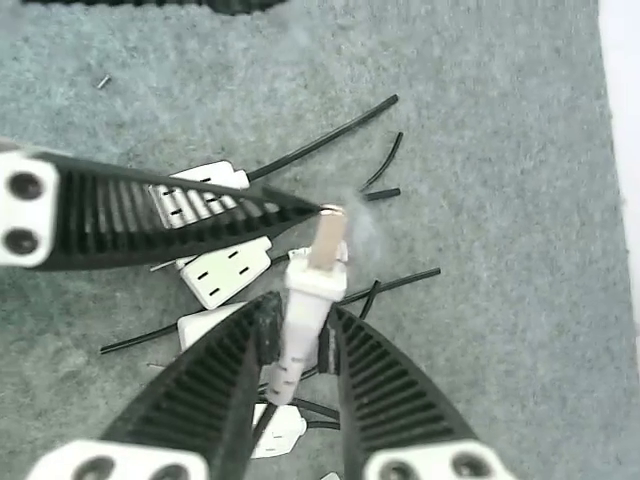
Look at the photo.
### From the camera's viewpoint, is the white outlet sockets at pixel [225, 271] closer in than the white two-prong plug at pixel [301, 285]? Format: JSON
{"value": false}

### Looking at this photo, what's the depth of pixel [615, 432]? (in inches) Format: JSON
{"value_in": 14.9}

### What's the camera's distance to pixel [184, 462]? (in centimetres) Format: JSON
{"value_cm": 7.1}

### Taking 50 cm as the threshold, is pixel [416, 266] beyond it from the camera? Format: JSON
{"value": false}

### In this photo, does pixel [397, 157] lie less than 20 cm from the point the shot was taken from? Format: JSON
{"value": false}

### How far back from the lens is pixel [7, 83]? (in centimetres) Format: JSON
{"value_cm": 25.1}

